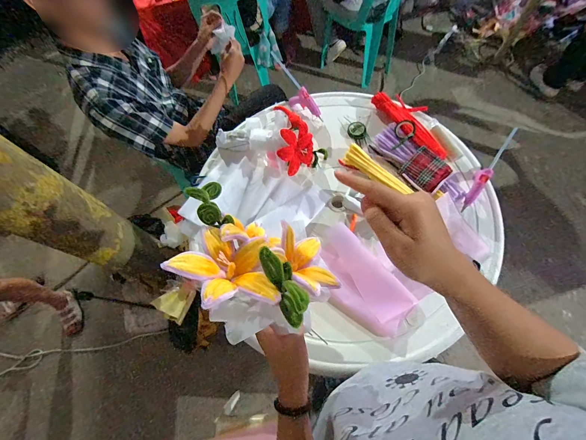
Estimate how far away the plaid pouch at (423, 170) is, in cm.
78.4
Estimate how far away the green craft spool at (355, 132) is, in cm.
88.3
